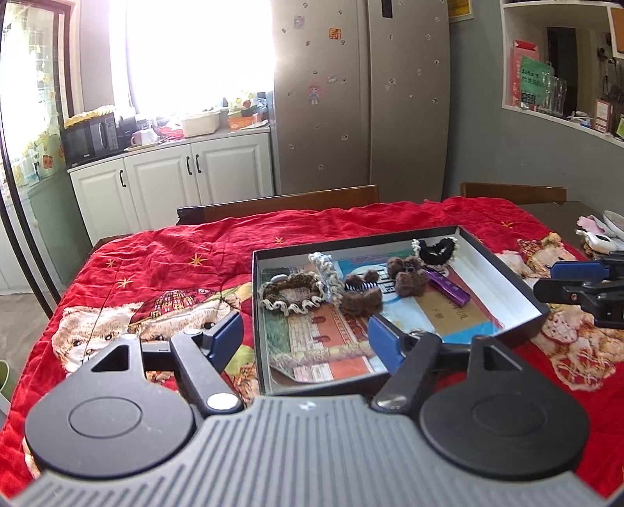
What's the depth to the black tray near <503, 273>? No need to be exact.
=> Around 32 cm
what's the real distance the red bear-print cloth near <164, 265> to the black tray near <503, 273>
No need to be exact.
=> Around 49 cm
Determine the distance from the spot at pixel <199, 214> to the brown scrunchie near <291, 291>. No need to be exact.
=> Around 36 cm
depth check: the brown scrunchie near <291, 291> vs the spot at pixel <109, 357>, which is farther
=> The brown scrunchie near <291, 291>
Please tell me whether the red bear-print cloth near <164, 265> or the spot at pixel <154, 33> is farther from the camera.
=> The spot at pixel <154, 33>
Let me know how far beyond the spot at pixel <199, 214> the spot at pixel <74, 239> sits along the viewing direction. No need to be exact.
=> Around 95 cm
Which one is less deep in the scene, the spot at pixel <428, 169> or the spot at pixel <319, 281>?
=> The spot at pixel <319, 281>
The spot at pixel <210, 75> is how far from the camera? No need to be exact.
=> Around 168 cm
